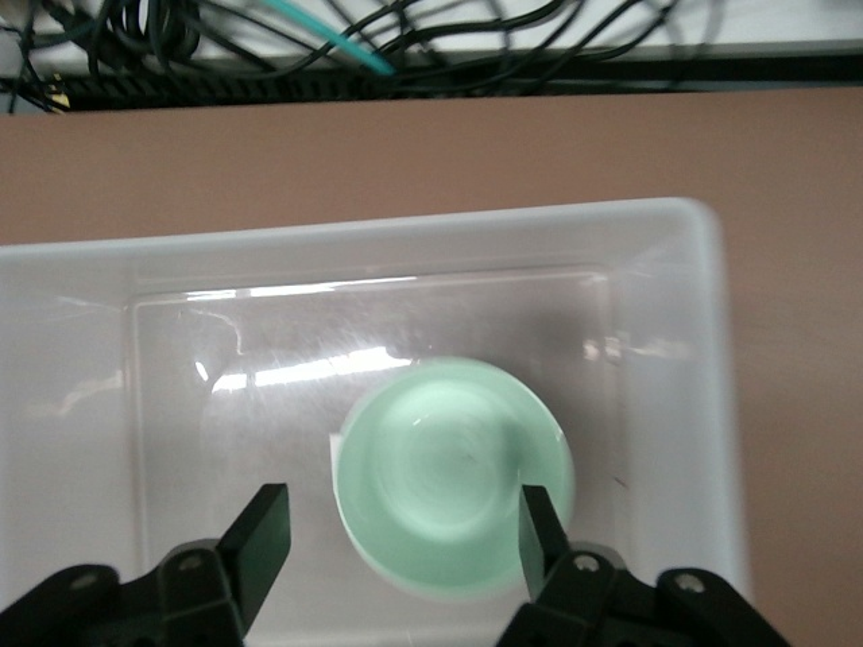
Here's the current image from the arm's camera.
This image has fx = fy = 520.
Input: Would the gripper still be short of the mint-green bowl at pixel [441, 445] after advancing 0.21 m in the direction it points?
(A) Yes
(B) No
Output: B
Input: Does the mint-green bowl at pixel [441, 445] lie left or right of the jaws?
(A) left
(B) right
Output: B
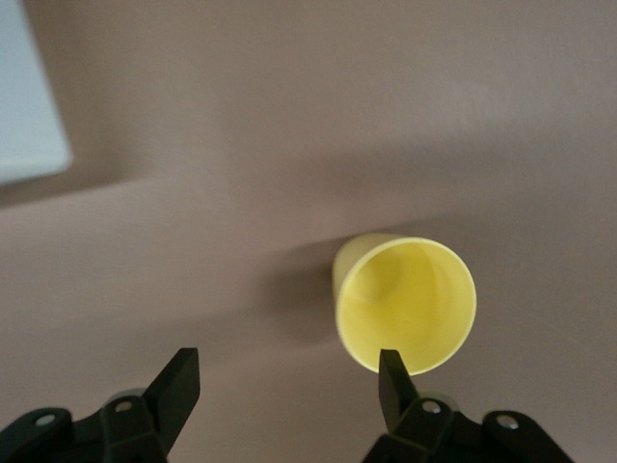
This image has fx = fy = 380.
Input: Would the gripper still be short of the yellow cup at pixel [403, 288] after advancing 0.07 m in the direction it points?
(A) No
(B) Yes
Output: B
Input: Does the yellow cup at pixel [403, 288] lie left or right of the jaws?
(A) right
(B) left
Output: A
